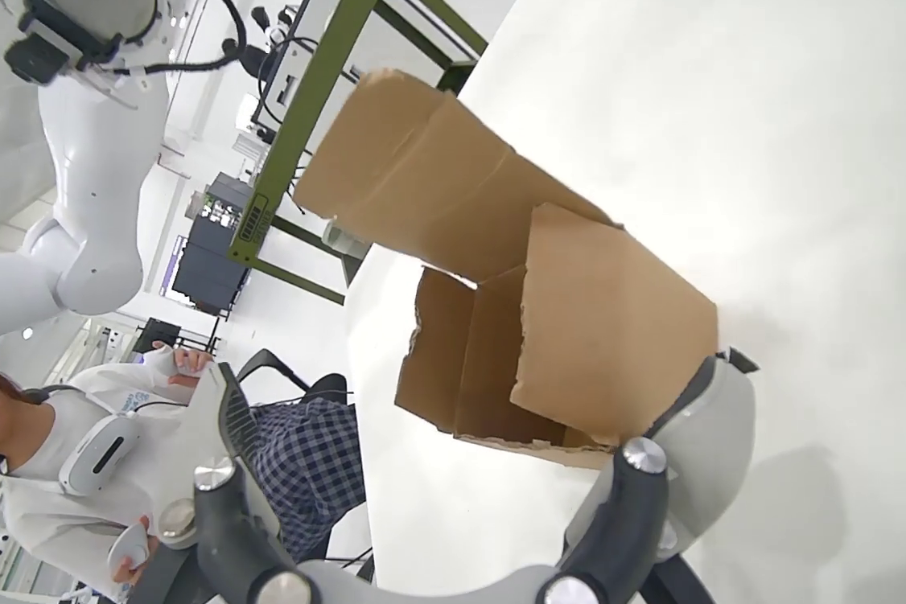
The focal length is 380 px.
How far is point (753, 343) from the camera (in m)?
0.16
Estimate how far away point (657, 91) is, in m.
0.24
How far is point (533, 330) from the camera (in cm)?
11.0
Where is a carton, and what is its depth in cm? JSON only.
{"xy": [554, 338], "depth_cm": 11.2}
